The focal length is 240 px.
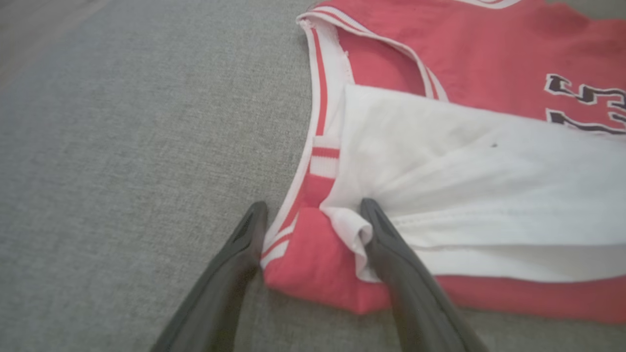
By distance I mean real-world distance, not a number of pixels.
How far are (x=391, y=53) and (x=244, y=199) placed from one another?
0.118m

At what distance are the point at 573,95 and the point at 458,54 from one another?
78 mm

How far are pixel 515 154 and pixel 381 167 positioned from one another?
54 mm

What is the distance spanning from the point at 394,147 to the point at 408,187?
0.67 inches

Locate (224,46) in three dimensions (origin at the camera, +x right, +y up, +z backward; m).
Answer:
(-0.053, 0.075, -0.144)

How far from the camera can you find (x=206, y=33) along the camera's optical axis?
152 mm

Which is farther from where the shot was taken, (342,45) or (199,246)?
(342,45)

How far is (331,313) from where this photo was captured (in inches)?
3.24

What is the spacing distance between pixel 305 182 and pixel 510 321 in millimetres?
92

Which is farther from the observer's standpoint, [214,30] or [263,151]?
[214,30]

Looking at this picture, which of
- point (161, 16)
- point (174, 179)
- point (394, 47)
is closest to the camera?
point (174, 179)

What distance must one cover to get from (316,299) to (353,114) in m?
0.072

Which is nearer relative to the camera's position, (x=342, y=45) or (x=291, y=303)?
(x=291, y=303)

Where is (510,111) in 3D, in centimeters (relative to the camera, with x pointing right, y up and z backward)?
(11.1, 3.3, -12.9)

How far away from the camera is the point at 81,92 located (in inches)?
4.84

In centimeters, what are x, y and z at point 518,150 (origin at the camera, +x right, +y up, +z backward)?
(8.3, 0.8, -9.3)

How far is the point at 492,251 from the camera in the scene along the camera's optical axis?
8.3 cm

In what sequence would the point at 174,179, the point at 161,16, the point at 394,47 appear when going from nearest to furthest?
1. the point at 174,179
2. the point at 394,47
3. the point at 161,16

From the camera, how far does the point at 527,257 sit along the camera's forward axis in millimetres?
82

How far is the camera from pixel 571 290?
8.2cm

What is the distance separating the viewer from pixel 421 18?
165mm

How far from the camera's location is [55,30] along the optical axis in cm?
16.1

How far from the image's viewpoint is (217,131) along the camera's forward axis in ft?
0.366
